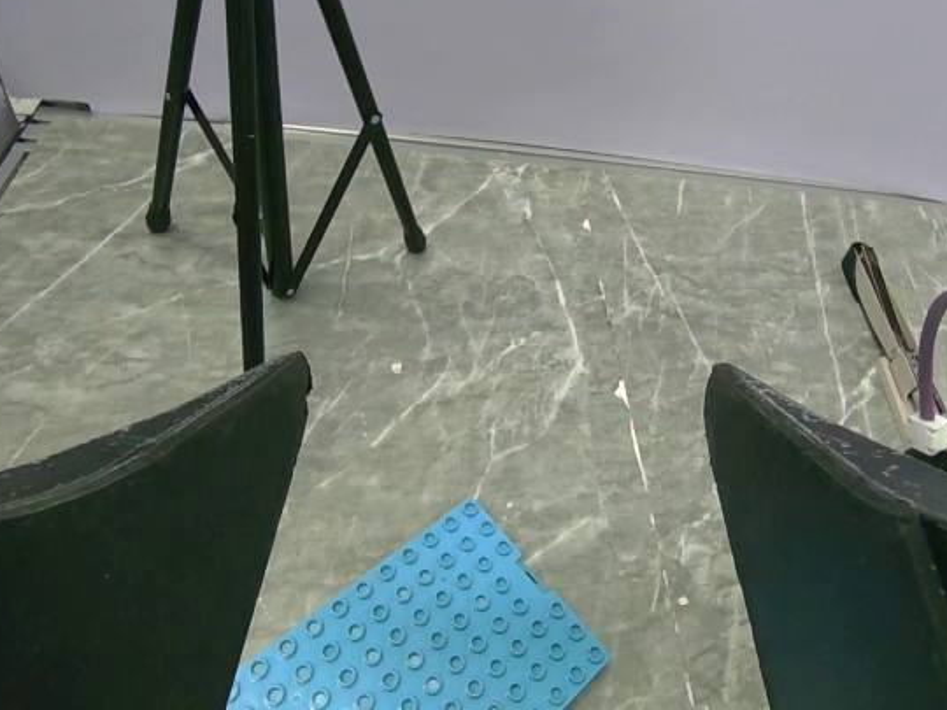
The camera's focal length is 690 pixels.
Prompt: Give the depth of the blue studded plate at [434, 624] relative to the camera.
Response: 38.6 cm

Prompt: What is the lateral distance, with direction, from the gripper tips to the blue studded plate?
Response: left by 5.0 cm

